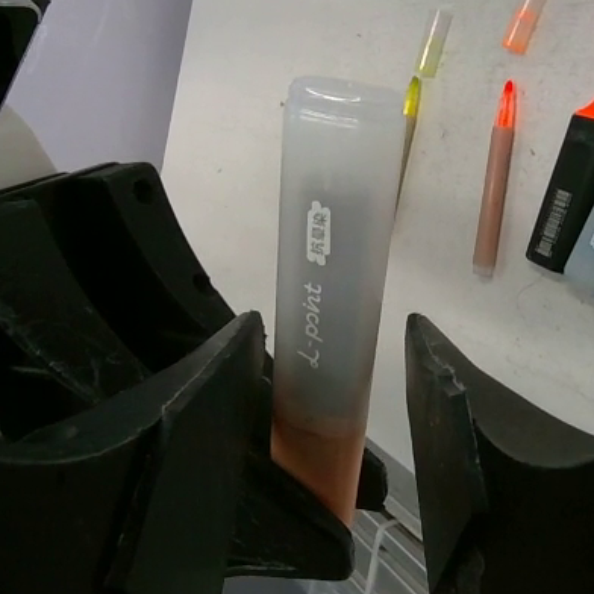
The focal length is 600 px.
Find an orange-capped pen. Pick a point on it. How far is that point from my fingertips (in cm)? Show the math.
Where the fingertips would meet: at (332, 329), depth ≈ 14.9 cm
Orange-capped pen: at (503, 132), depth ≈ 31.9 cm
Ahead = object depth - fingertip depth = 31.9 - 14.9 = 17.0 cm
Right of the fingertips ≈ 8.5 cm
Down from the fingertips ≈ -8.7 cm
Distance = √(ahead² + right² + down²) = √(17.0² + 8.5² + (-8.7)²) = 20.9 cm
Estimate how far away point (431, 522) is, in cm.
10.3
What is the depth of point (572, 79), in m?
0.298
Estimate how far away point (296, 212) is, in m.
0.106
